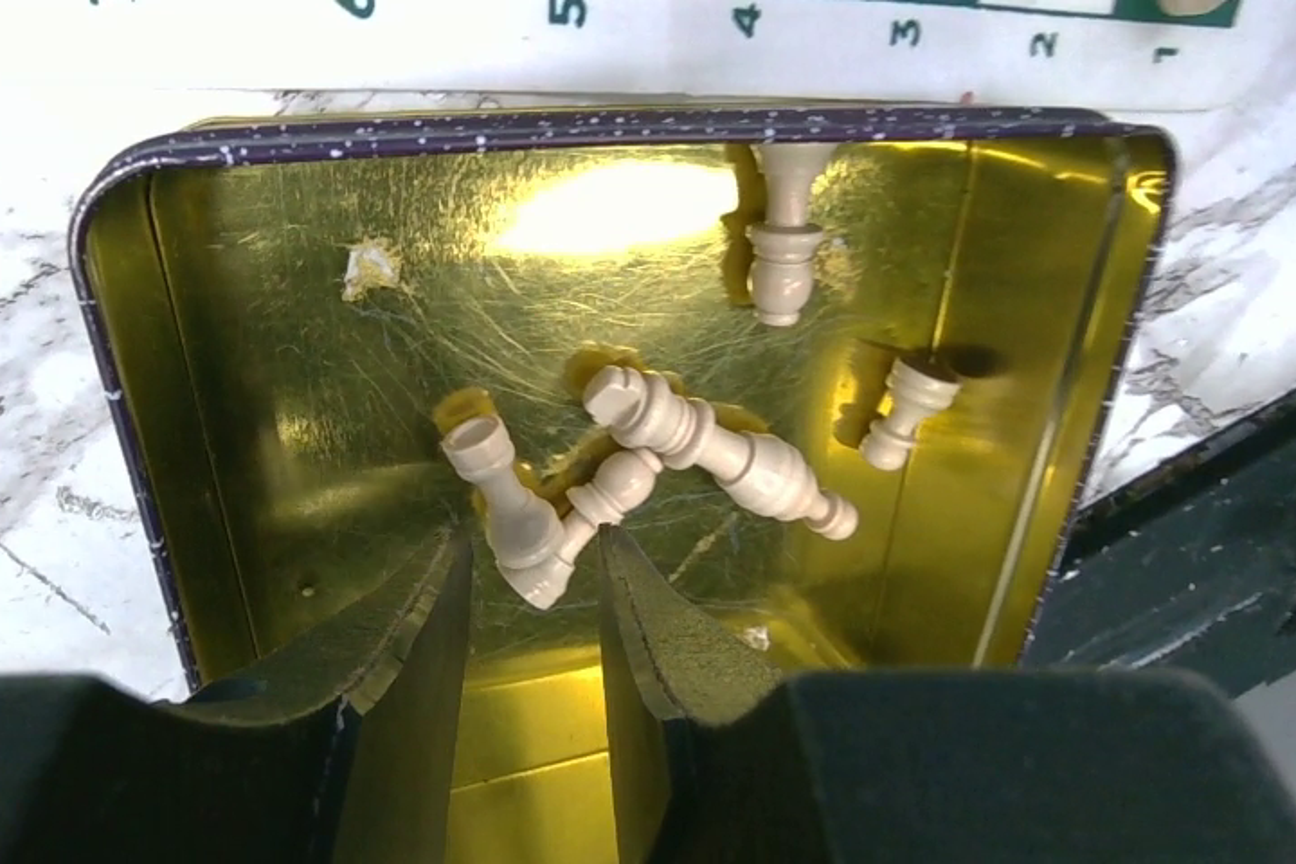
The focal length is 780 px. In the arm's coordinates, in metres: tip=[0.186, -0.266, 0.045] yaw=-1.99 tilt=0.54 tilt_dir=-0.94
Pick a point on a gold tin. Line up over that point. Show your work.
Gold tin: at (539, 225)
Spot straight below the gripper: (513, 501)
Gap right in the image ≈ 0.009 m
Gap up in the image ≈ 0.054 m
Image right, in the arm's axes = (cos(yaw), sin(yaw)) = (cos(-1.99), sin(-1.99)) = (-0.407, -0.913)
Image up, in the arm's axes = (-sin(yaw), cos(yaw)) = (0.913, -0.407)
Move = gap right * image right + gap up * image up = 0.009 * (-0.407, -0.913) + 0.054 * (0.913, -0.407) = (0.046, -0.030) m
New position = tip + move = (0.186, -0.266) + (0.046, -0.030) = (0.232, -0.296) m
Distance to move = sqrt(0.046^2 + (-0.030)^2) = 0.055 m
Lined up before the move (within 0.02 m)? 0.055 >= 0.02, so no
